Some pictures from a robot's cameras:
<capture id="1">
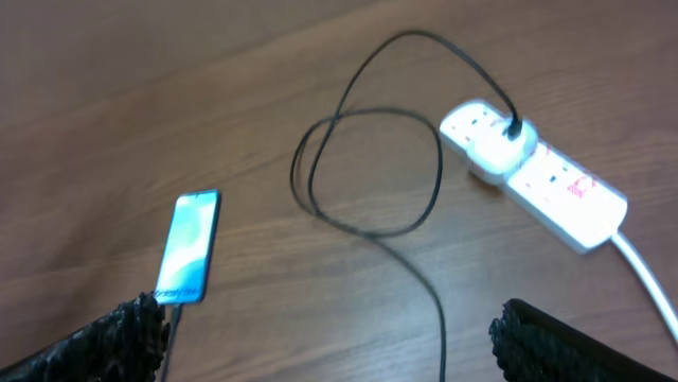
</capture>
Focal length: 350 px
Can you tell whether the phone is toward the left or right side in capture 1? left
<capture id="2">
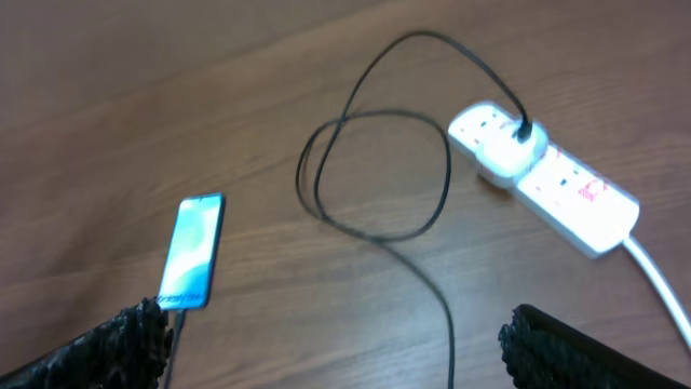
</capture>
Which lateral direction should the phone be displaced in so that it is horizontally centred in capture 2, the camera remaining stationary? right
